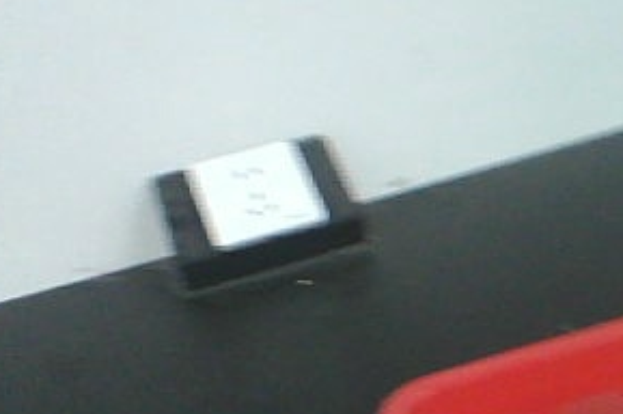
[request] how wide the socket located at (261,208) is?
[reply] Approx. 0.142 m
